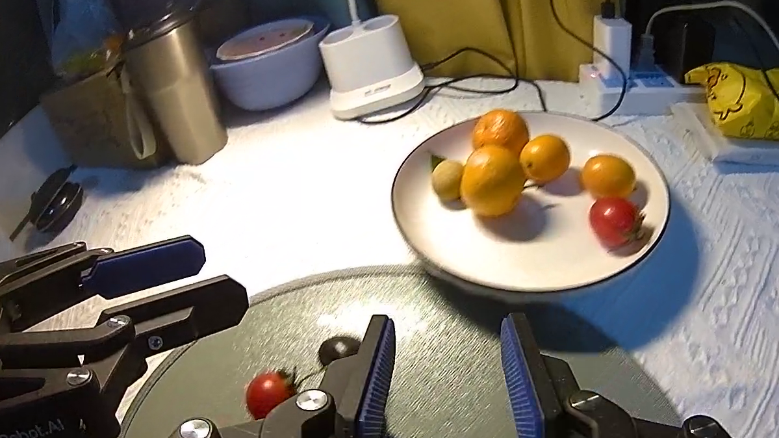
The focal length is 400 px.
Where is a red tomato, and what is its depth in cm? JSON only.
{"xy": [616, 219], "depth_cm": 21.3}
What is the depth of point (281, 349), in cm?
20.2
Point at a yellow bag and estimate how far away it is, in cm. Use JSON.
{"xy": [743, 104], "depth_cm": 25.5}
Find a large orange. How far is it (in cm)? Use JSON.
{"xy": [501, 128], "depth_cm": 27.4}
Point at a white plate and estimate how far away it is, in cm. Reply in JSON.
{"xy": [544, 248], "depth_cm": 23.4}
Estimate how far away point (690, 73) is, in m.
0.306
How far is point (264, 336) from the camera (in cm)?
20.9
